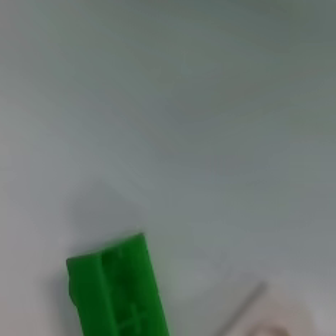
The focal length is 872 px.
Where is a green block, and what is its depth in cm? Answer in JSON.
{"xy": [122, 312], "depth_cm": 17.9}
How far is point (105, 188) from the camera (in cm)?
19.5
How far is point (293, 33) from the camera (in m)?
0.198
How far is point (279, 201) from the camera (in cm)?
19.4
